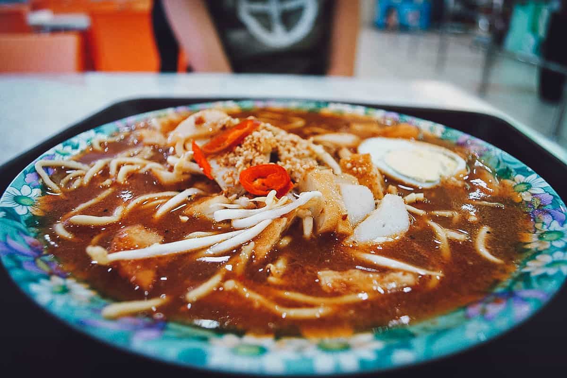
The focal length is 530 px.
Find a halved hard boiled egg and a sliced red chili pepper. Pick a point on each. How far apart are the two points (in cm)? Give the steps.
Halved hard boiled egg: pixel (413, 161), depth ≈ 26.5 cm
Sliced red chili pepper: pixel (230, 137), depth ≈ 25.3 cm
Offset in the image plane ≈ 9.0 cm
Depth offset = 26.5 - 25.3 = 1.2 cm
Distance = √(offset in the image plane² + depth offset²) = √(9.0² + 1.2²) = 9.1 cm
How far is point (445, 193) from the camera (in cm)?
24.2
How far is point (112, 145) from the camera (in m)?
0.272
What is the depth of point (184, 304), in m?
0.176
